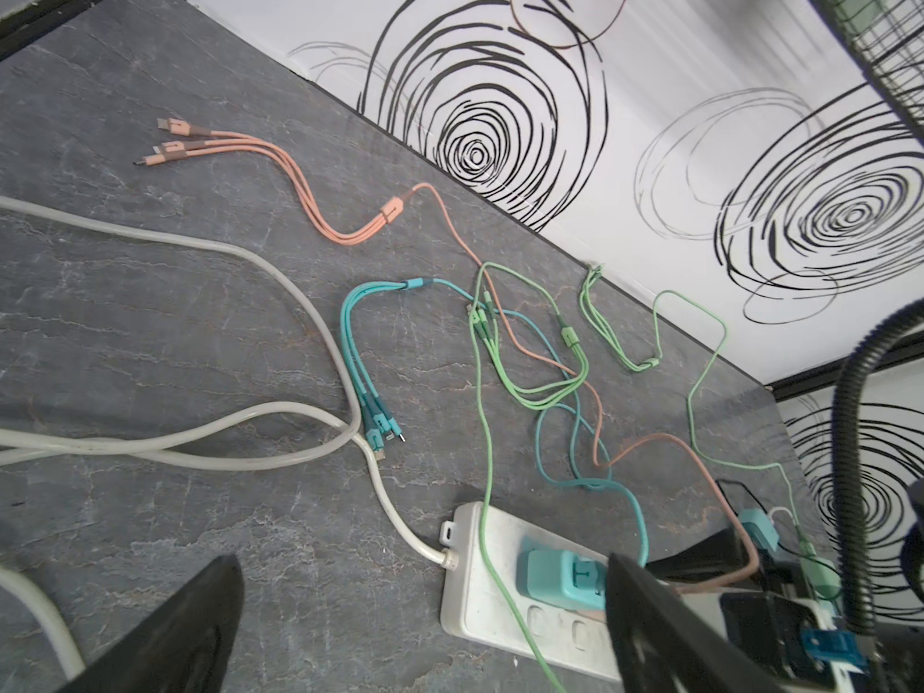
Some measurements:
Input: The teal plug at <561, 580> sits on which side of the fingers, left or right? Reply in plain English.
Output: Compared with the jaws, the teal plug at <561, 580> is off to the right.
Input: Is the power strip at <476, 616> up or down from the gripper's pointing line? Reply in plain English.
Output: In the tool frame, pointing straight at the power strip at <476, 616> requires the gripper to move down.
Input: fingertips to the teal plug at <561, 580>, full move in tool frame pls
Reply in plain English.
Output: The fingertips will meet the teal plug at <561, 580> after a gripper-frame move of 8.7 cm right, 13.9 cm down and 9.3 cm forward.
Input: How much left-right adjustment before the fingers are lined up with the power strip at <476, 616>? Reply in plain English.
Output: The horizontal offset in the image from the tool tip to the power strip at <476, 616> is 3.5 cm right.
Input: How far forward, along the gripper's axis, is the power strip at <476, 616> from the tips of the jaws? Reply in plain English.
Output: Measured along the approach axis, the fingertips are short of the power strip at <476, 616> by 8.9 cm.
